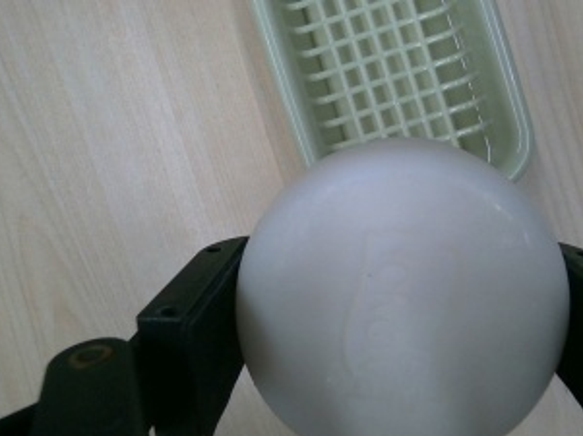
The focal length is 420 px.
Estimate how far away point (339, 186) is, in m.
0.071
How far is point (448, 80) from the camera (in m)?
0.168
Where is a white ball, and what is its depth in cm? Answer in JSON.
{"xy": [401, 299], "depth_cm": 7.1}
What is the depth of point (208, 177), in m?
0.187
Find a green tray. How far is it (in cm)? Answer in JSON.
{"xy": [510, 146], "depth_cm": 15.4}
